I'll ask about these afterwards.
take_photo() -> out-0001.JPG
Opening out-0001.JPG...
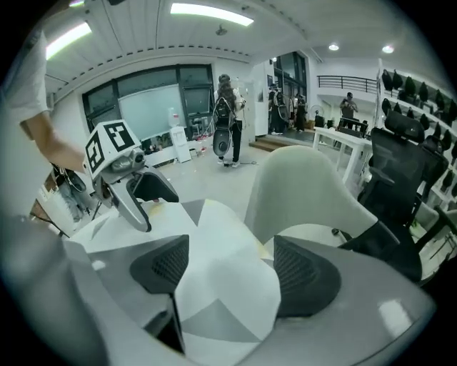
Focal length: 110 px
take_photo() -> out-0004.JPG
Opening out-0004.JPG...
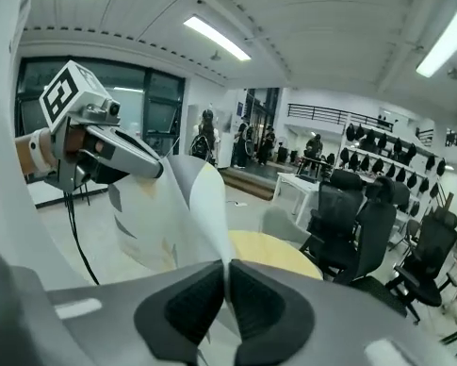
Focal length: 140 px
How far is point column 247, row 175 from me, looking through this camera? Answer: Roughly 13.0 ft.
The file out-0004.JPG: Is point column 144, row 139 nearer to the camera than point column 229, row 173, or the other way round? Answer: Point column 144, row 139.
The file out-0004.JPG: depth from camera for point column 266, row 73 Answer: Roughly 9.7 ft.
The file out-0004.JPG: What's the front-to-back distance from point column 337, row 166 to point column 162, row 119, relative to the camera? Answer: Roughly 3.7 ft.
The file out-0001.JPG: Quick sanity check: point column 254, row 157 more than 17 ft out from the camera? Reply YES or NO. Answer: NO.
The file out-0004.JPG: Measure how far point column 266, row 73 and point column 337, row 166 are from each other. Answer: Roughly 8.7 ft.
